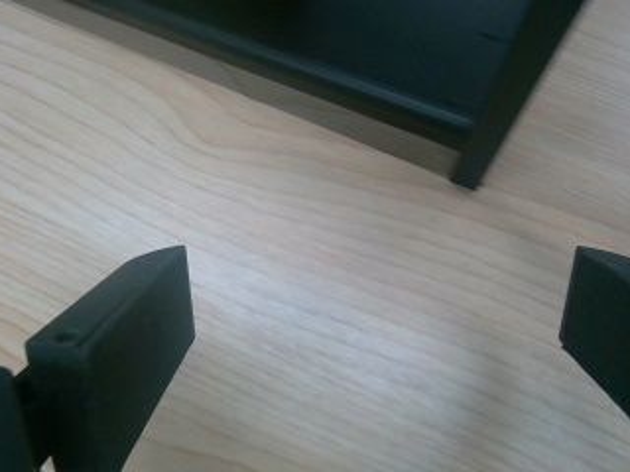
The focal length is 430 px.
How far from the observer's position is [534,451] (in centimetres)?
9.0

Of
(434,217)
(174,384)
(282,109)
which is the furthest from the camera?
(282,109)

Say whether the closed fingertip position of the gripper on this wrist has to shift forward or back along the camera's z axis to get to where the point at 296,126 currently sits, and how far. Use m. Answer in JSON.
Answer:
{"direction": "forward", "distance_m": 0.024}

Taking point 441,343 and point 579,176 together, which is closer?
point 441,343

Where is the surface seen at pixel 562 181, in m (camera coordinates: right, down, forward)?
(0.074, -0.016, 0.124)

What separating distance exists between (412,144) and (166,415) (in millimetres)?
99

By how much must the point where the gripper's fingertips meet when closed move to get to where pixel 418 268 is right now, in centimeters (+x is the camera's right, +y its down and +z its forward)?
(1.2, 0.2, 0.0)

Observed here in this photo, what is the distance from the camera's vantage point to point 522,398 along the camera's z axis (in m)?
0.095

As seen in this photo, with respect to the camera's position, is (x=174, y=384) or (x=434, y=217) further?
(x=434, y=217)

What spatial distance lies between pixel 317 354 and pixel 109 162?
0.277ft

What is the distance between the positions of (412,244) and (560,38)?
0.189 feet

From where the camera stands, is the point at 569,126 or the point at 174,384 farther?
the point at 569,126

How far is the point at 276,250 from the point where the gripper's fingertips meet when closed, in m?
0.025

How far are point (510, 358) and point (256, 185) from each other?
0.081 meters

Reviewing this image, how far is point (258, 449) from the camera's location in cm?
9.0

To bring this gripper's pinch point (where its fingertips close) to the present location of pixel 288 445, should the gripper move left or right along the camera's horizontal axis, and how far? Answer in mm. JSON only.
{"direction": "left", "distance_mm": 20}

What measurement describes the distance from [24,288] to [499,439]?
0.119 metres

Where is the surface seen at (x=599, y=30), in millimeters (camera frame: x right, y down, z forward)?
(107, -78, 155)

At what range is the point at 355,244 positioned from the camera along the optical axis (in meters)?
0.115

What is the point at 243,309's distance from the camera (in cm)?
10.6

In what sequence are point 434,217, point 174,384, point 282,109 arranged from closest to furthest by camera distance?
point 174,384 → point 434,217 → point 282,109

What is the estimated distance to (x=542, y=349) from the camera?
10.0 cm

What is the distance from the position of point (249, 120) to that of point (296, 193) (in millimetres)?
32

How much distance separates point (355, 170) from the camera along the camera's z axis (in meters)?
0.127

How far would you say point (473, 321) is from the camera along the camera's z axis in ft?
0.341

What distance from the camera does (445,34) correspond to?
14.9 centimetres

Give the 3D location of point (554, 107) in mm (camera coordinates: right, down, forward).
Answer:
(80, -43, 138)
